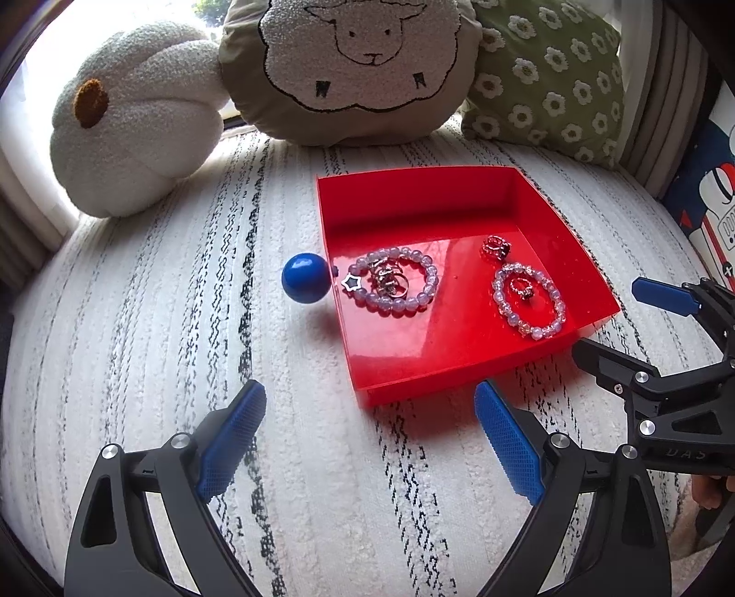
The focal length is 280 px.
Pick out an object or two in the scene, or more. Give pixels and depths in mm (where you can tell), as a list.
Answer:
- dark-stone ring [495,247]
- white flower cushion [133,124]
- sheep cushion [354,60]
- green daisy cushion [546,78]
- star charm [351,283]: 218 mm
- blue ball [306,278]: 175 mm

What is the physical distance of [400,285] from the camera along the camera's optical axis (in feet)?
0.708

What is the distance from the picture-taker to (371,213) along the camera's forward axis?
24.8cm

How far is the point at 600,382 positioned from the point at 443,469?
105 millimetres

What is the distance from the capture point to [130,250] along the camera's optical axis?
0.868 feet

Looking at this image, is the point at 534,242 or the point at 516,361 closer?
the point at 516,361

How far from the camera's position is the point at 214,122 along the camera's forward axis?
287 mm

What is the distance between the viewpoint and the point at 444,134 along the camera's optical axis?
378mm

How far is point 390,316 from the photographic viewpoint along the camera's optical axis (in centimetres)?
20.5

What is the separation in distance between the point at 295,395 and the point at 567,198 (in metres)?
0.405

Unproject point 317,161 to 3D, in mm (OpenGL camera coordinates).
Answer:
(-63, 186, -330)

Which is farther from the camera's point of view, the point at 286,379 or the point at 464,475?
the point at 286,379

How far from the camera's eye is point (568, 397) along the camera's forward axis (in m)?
0.166

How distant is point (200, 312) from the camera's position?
0.214 metres

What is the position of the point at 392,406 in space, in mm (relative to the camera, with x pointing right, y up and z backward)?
(17, -65, -173)

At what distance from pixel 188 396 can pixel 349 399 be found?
124 mm

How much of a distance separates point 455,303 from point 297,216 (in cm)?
17.5
